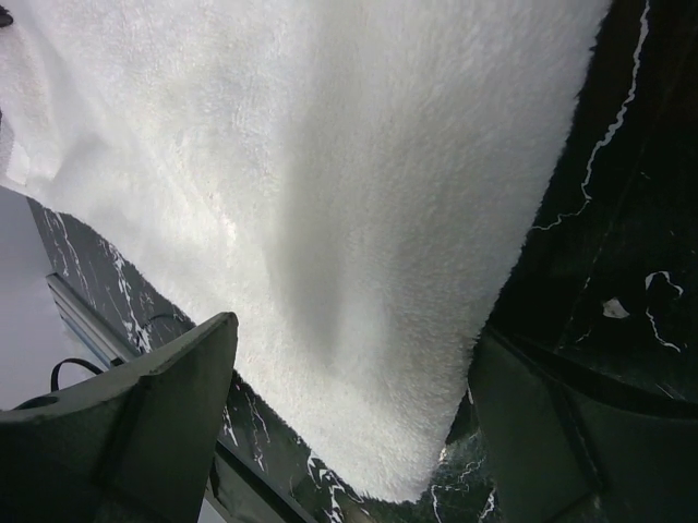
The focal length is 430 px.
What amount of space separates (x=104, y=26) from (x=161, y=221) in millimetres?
98

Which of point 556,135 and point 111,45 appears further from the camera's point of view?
point 111,45

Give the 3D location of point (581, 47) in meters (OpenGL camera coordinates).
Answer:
(0.051, 0.049, -0.095)

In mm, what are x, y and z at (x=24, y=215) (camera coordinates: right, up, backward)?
(-434, 67, -558)

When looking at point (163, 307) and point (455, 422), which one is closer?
point (455, 422)

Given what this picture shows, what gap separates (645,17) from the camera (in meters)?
0.090

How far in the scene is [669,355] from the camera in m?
0.112

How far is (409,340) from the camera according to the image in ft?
0.460

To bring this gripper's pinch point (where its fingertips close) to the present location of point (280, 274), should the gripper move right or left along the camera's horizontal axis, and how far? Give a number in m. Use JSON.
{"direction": "left", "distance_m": 0.029}

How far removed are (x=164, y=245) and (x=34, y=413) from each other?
186 mm

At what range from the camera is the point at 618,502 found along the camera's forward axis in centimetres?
6.6

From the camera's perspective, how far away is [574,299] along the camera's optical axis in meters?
0.123

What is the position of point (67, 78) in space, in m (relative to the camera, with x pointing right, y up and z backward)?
(-0.170, 0.111, -0.250)

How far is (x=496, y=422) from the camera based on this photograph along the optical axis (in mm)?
113

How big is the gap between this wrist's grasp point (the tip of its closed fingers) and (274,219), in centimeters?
5.6

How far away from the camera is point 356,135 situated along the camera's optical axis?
131 millimetres

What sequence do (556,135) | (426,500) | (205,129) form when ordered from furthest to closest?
(426,500) > (205,129) > (556,135)

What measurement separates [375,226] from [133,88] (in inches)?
6.32

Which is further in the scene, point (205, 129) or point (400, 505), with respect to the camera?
point (400, 505)

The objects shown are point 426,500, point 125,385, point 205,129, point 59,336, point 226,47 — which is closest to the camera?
point 125,385

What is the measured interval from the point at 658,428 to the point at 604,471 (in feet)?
0.052

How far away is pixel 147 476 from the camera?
0.276ft

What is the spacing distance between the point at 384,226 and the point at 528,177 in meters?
0.043

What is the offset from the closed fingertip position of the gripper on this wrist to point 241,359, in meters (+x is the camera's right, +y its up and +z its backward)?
(-0.056, -0.028, -0.069)

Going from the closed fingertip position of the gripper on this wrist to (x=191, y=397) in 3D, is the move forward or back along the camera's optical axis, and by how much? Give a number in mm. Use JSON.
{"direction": "back", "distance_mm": 43}

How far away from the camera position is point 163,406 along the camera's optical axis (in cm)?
9.0
